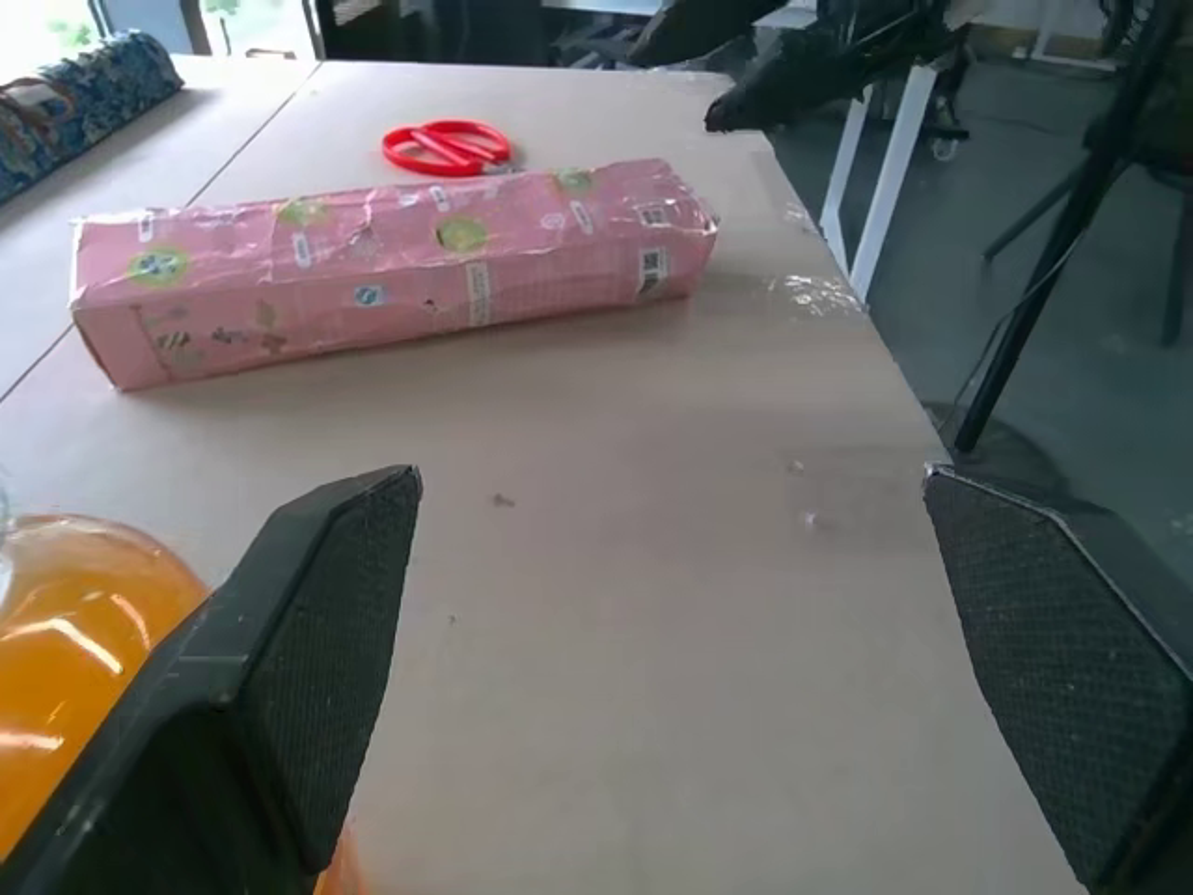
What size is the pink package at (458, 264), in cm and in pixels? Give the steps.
True size ≈ 25.1 cm
Edges: (71, 307), (714, 236)
Apparent size = √((714 - 71)² + (307 - 236)²) = 647 px
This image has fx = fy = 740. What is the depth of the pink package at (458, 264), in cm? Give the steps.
Distance from the camera = focal length · true size / apparent size = 740 · 25.1 / 647 = 28.7 cm
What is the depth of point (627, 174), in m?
0.34
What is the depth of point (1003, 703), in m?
0.08
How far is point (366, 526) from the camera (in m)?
0.08
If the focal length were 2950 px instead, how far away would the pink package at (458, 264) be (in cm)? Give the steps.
Distance from the camera = focal length · true size / apparent size = 2950 · 25.1 / 647 = 114.4 cm
